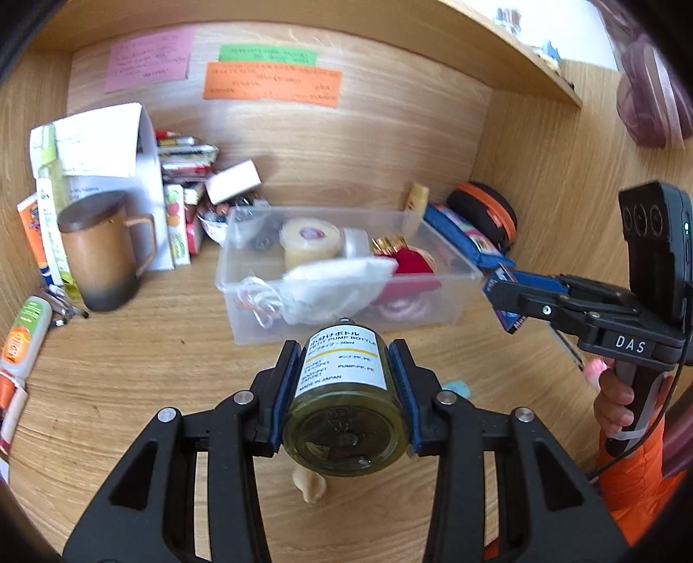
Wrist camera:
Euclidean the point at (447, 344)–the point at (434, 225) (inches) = 10
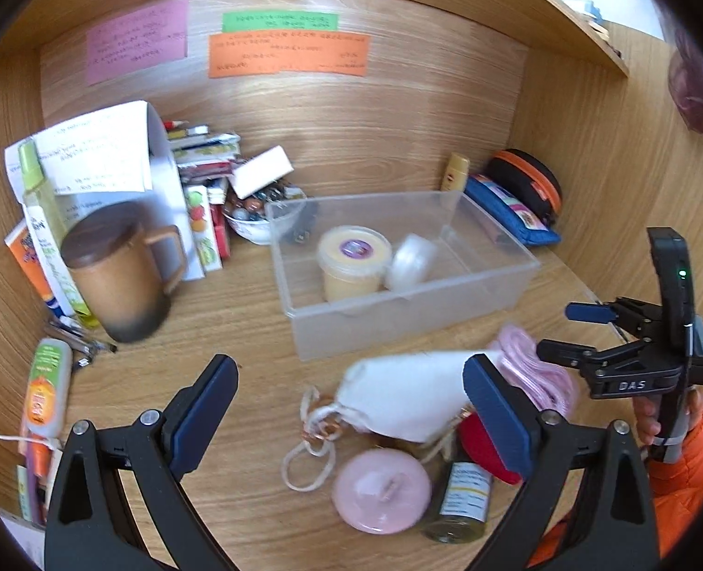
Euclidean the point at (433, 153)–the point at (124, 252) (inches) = 18
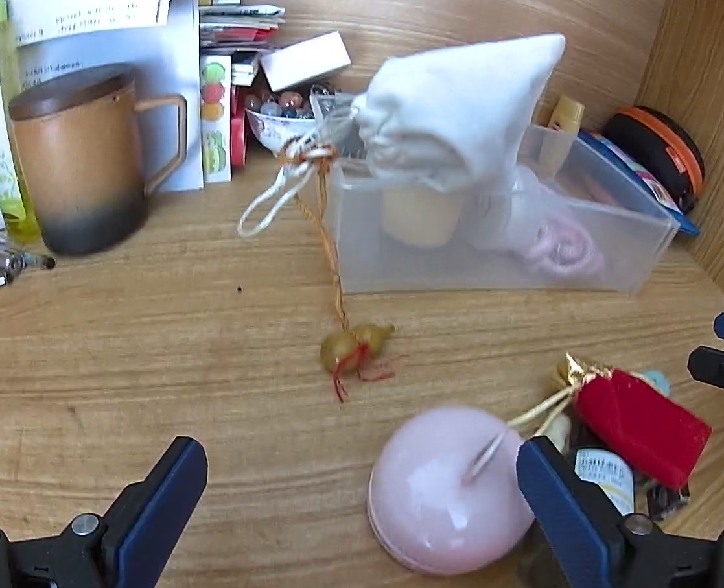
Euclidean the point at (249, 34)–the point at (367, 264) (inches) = 8
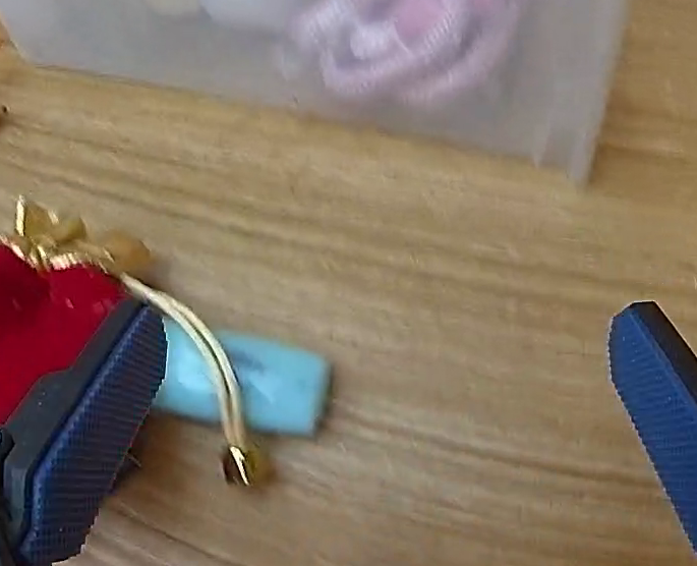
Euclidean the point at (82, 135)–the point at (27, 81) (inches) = 2
